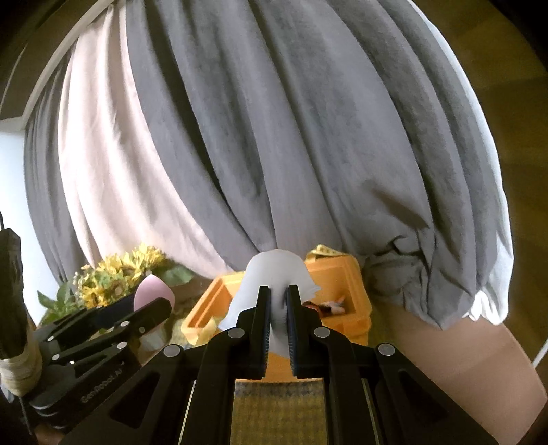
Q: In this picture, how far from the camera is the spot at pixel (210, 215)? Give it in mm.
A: Relative to the camera, the spot at pixel (210, 215) sits at a depth of 427mm.
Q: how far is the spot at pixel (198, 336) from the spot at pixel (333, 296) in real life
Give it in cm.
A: The 3D distance between the spot at pixel (333, 296) and the spot at pixel (198, 336) comes to 27.8cm.
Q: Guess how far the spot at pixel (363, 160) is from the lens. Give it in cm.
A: The z-distance from the camera to the spot at pixel (363, 160) is 31.3cm.
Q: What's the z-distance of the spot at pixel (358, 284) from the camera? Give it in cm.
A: The depth of the spot at pixel (358, 284) is 29.6cm.
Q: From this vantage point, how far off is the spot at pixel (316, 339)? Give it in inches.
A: The spot at pixel (316, 339) has a depth from the camera of 3.0in.
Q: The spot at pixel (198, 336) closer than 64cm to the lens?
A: yes
